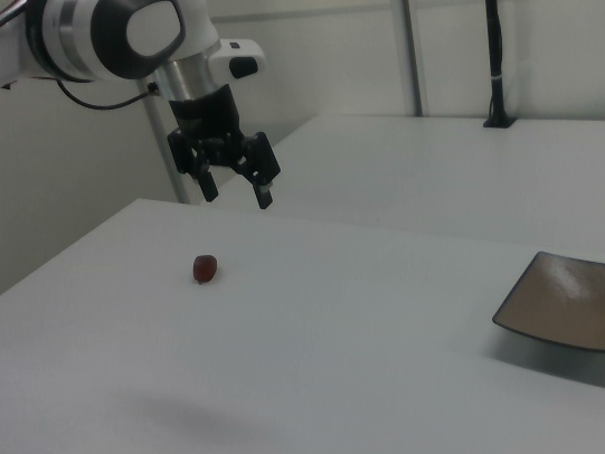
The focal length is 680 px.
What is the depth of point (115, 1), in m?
0.653
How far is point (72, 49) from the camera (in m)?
0.671
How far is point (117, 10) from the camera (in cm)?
65.1
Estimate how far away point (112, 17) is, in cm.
65.0
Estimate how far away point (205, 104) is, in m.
0.796
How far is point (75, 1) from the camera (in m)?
0.662
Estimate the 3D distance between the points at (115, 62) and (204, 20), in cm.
13.4
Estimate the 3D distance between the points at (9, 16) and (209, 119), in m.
0.227
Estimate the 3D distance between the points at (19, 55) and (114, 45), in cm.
11.9
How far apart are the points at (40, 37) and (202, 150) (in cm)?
22.9
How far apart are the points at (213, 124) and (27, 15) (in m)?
0.221
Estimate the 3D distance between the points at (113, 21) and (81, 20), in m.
0.032
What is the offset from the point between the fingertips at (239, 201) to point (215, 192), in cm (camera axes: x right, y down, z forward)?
-3.7, -1.4, 2.0
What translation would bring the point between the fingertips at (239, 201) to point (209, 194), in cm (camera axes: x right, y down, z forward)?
-4.3, -1.2, 1.0
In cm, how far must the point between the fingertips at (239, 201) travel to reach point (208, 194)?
4.6
